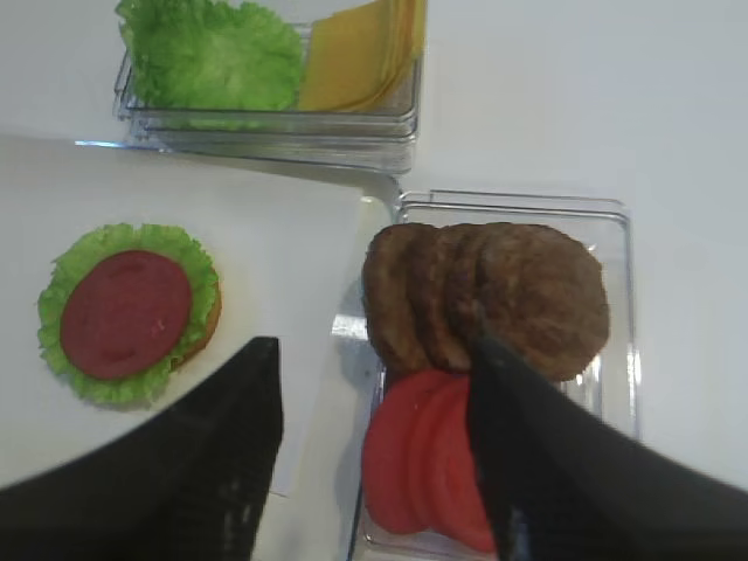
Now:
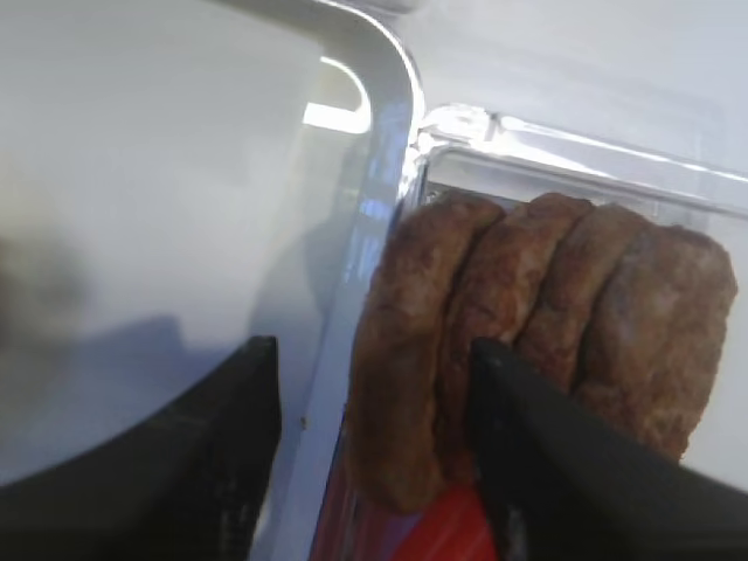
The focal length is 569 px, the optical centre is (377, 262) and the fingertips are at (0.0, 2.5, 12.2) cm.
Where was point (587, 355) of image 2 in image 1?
[476, 273]
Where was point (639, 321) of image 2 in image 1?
[496, 252]
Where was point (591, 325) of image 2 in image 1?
[478, 260]
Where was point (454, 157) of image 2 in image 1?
[415, 210]
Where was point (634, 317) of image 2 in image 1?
[493, 251]
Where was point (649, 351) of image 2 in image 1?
[504, 264]
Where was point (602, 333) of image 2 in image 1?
[481, 261]
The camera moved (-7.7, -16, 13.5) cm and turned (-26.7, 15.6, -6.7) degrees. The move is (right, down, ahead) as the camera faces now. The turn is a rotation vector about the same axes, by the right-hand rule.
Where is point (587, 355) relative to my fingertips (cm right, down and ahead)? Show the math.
In image 1: (476, 273)
Lens distortion: small
Corrected for the turn = (476, 273) rotated by (26.7, -15.6, 6.7) degrees = (334, -7)
Shift in y = -7 - 355 = -362 px
Pixels from centre = -7 - 262 = -269 px
Depth = (focal length × move down - pixels from centre × move ahead) / shift = (569 × (-16) - (-269) × 13.5) / (-362) = (-9104 - (-3631.5)) / (-362) = -5472.5 / (-362) = 15.1 cm
Right of the camera = (x - centre x) × depth / focal length = (587 - 377) × 15.1 / 569 = 5.6 cm
Down from the camera = (y - centre y) × depth / focal length = (355 - 262) × 15.1 / 569 = 2.5 cm
Offset = (right, down, depth) - fingertips = (5.6, 2.5, 15.1) - (0.0, 2.5, 12.2) = (5.6, 0.0, 2.9) cm
If I closed now, would that point be between the fingertips? no
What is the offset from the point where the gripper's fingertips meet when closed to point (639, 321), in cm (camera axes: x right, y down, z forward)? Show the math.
In image 1: (496, 252)
Lens distortion: small
Corrected for the turn = (496, 252) rotated by (26.7, -15.6, 6.7) degrees = (359, -28)
Shift in y = -28 - 321 = -349 px
Pixels from centre = -28 - 262 = -290 px
Depth = (focal length × move down - pixels from centre × move ahead) / shift = (569 × (-16) - (-290) × 13.5) / (-349) = (-9104 - (-3915)) / (-349) = -5189 / (-349) = 14.9 cm
Right of the camera = (x - centre x) × depth / focal length = (639 - 377) × 14.9 / 569 = 6.9 cm
Down from the camera = (y - centre y) × depth / focal length = (321 - 262) × 14.9 / 569 = 1.5 cm
Offset = (right, down, depth) - fingertips = (6.9, 1.5, 14.9) - (0.0, 2.5, 12.2) = (6.9, -1.0, 2.7) cm
If I closed now, would that point be between the fingertips? no
